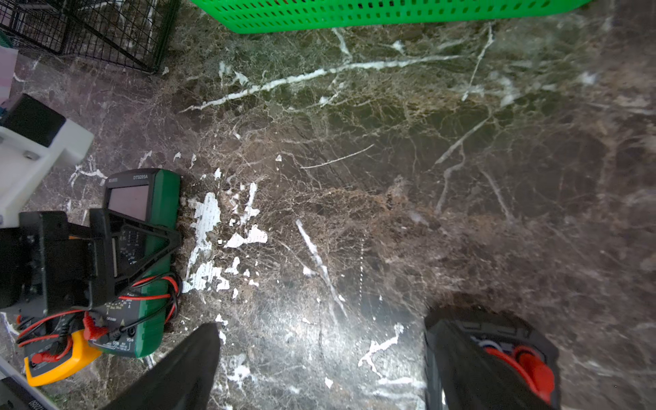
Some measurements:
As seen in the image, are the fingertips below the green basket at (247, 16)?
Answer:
yes
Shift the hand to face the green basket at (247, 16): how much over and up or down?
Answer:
left 6.9 centimetres, up 13.6 centimetres
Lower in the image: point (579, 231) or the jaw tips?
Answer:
the jaw tips
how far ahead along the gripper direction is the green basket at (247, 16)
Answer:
about 18.1 centimetres
